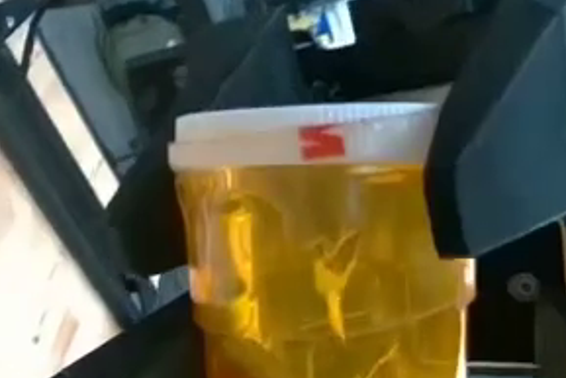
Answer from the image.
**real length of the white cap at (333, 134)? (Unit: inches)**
1.4 inches

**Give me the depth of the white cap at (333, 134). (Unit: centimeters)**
8.1 centimeters

